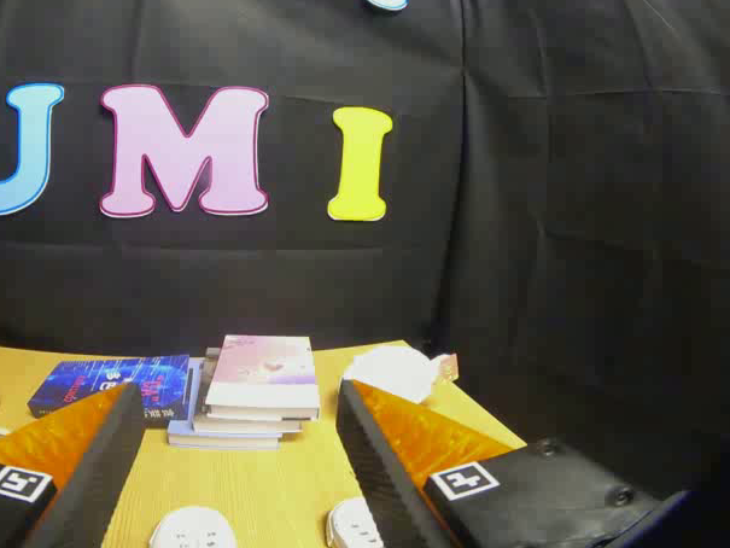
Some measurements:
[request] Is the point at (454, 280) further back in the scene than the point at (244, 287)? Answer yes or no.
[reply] Yes.
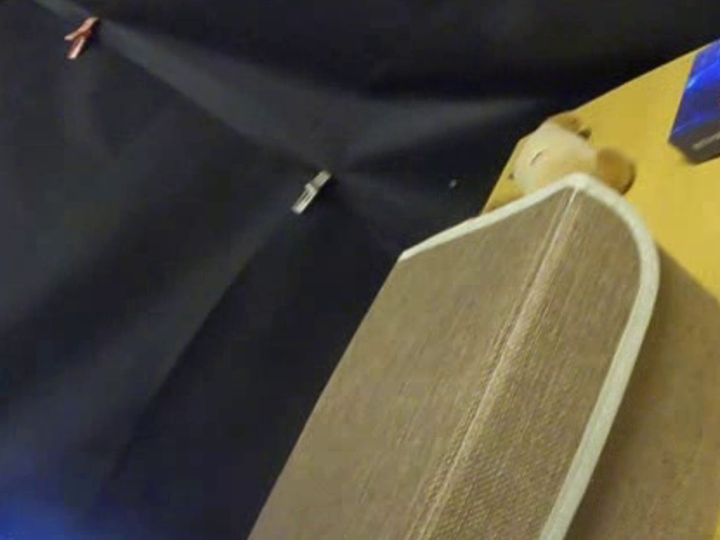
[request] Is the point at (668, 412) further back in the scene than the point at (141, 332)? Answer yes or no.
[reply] No.
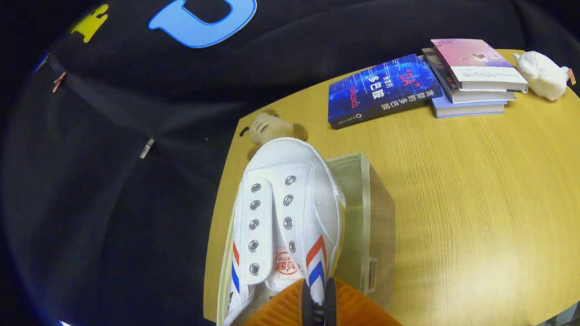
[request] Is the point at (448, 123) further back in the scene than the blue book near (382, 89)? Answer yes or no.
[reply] No.
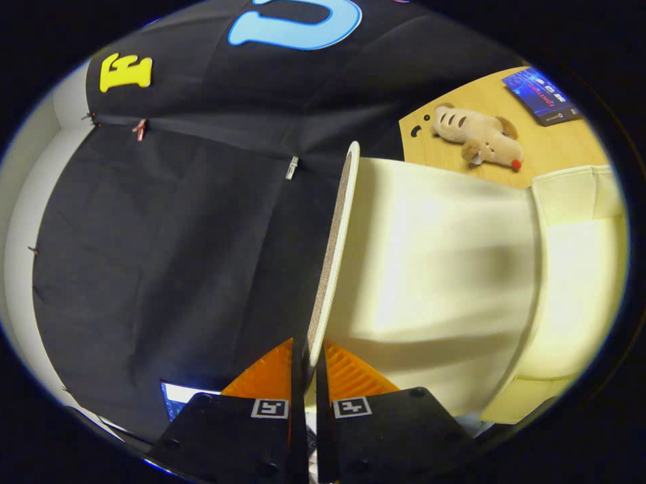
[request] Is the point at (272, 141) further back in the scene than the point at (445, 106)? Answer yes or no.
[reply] Yes.
